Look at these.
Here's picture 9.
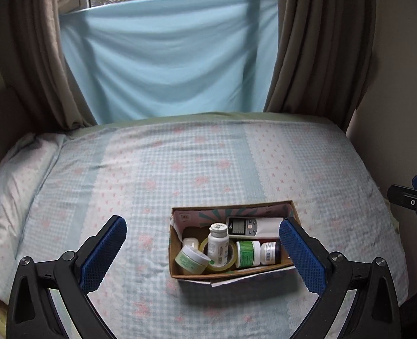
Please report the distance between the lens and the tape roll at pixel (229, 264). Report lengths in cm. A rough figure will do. 40 centimeters
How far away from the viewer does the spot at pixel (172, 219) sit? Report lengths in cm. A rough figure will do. 42 centimeters
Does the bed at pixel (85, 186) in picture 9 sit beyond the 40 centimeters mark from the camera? yes
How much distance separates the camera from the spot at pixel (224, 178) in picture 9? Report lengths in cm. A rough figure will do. 62 centimeters
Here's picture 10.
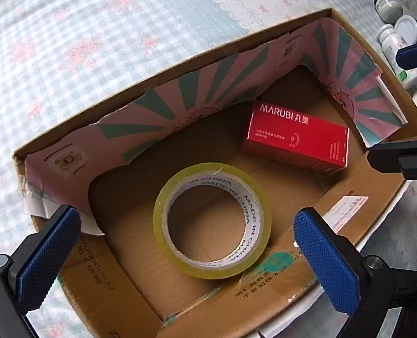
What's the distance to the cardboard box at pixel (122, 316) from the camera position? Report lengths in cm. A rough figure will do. 15 centimeters
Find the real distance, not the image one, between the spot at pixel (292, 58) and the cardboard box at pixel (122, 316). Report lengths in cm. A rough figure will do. 29 centimeters
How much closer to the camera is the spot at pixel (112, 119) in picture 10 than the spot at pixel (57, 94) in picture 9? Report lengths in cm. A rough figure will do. 51 centimeters
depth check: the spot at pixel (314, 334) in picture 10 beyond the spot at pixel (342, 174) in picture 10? no
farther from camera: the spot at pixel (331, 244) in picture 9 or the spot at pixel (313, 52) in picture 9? the spot at pixel (313, 52) in picture 9
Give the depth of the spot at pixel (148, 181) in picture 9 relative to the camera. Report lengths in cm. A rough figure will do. 62 centimeters
